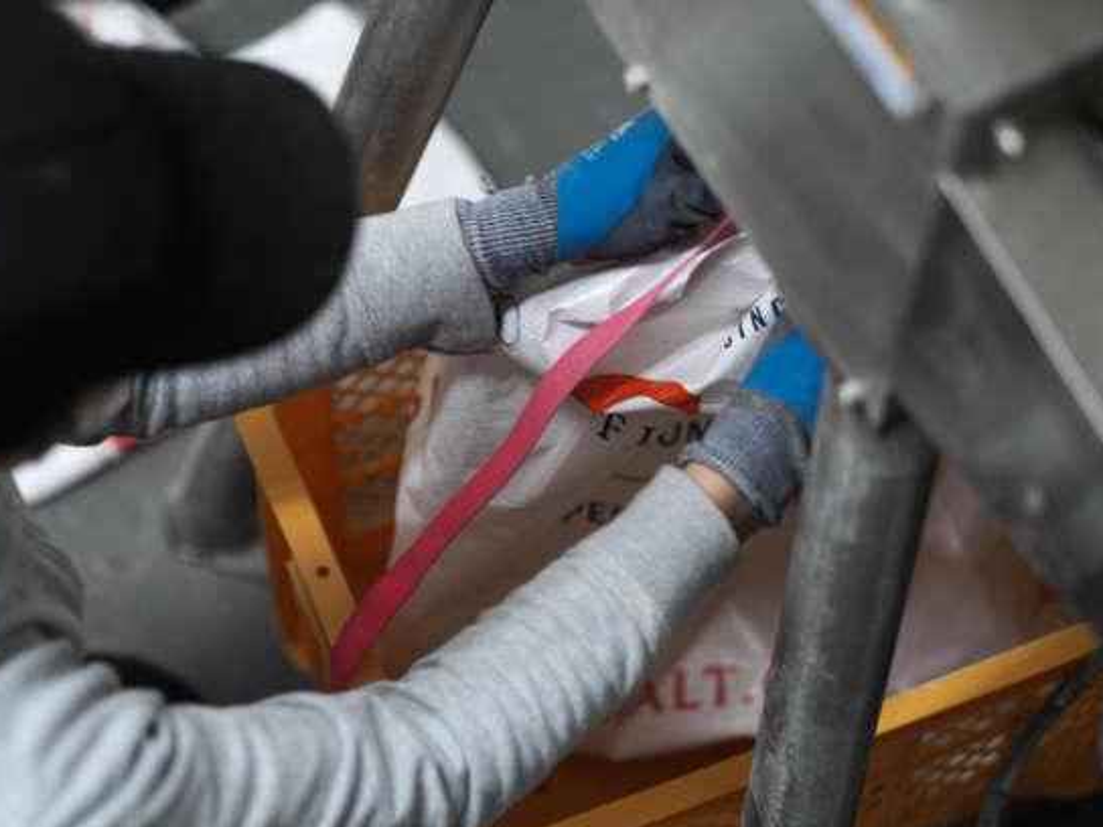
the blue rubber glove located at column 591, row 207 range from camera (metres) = 1.56
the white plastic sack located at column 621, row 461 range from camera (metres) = 1.67
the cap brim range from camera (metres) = 1.20
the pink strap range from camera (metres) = 1.57
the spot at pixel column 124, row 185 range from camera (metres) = 1.14
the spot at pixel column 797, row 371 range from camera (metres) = 1.46
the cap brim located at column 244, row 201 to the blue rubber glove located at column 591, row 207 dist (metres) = 0.41
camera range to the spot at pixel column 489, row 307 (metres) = 1.59
